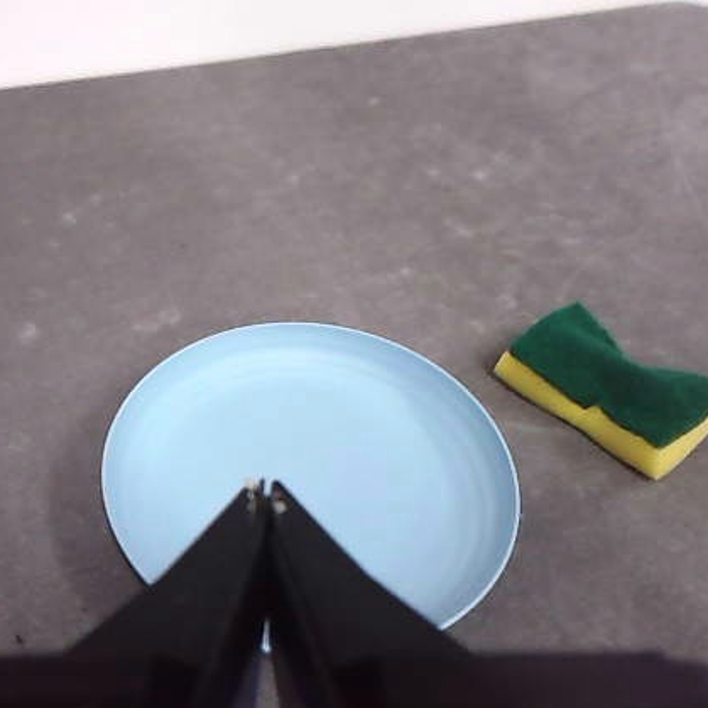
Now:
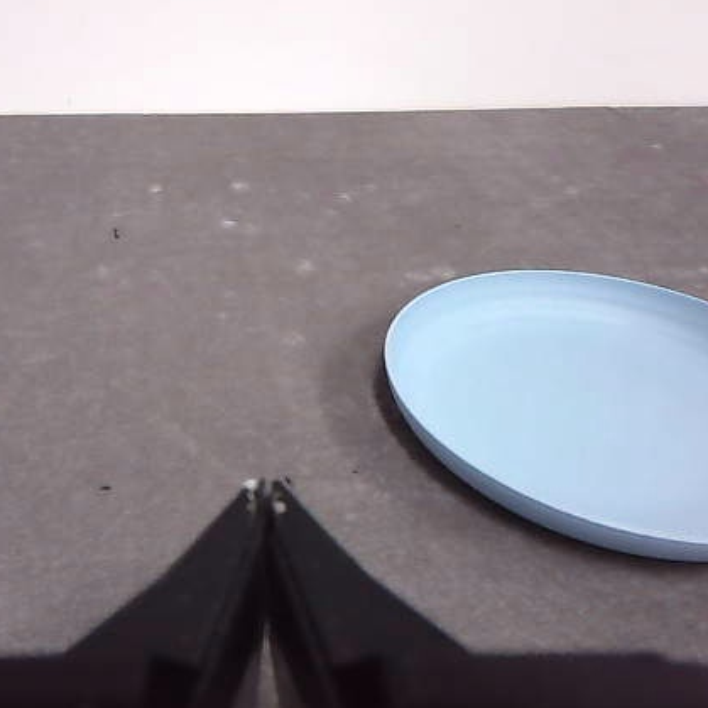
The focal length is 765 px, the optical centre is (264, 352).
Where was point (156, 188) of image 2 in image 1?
out of view
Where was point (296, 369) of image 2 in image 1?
[23, 484]
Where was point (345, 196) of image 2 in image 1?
[69, 217]
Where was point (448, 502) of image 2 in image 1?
hidden
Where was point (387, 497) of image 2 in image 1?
hidden
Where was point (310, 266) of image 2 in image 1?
[34, 331]
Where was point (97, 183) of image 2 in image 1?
out of view
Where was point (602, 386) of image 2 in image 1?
[308, 447]
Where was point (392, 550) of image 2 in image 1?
hidden
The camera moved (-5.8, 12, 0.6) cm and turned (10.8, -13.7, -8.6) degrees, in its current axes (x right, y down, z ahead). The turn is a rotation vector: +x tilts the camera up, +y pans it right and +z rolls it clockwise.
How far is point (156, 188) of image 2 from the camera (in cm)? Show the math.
Match in image 1: out of view, so can't triangulate
Depth: about 58.7 cm
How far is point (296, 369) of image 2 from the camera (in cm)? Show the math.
Match in image 1: (23, 484)
Lens distortion: small
Without the rotation = (23, 484) rotated by (-10.8, 13.7, 8.6) degrees = (179, 604)
Shift in y = 604 - 369 = 235 px
Pixels from centre = 604 - 352 = 252 px
Depth = (focal length * move down - pixels from centre * move ahead) / shift = (765 * 12 - 252 * 0.6) / 235 = (9180 - 151.2) / 235 = 9028.8 / 235 = 38.4 cm
